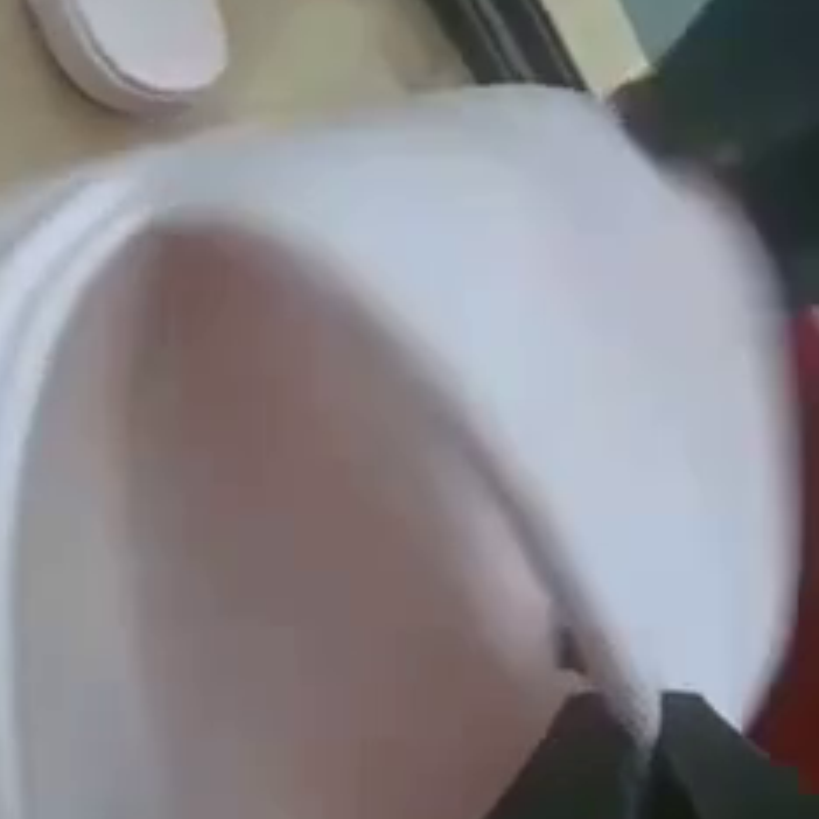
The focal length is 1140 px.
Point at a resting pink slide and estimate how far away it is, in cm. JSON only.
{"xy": [124, 5], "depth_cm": 44.3}
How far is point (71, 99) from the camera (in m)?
0.454
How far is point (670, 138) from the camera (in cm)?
14.8
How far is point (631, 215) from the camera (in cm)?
14.0
